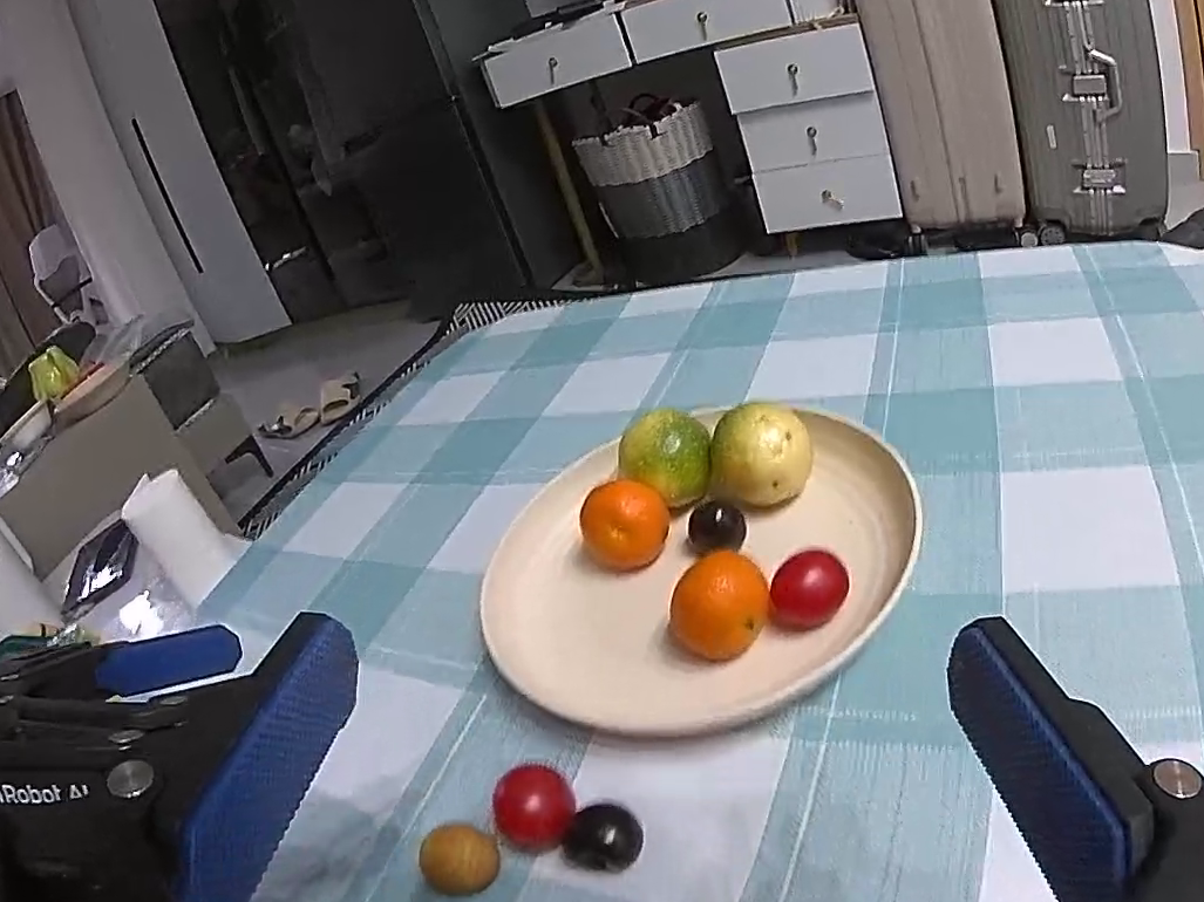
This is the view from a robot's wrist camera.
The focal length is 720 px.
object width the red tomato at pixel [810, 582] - 2.8cm.
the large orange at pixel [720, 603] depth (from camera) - 24.1cm.
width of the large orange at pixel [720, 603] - 3.3cm.
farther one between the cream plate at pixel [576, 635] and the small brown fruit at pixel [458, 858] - The cream plate.
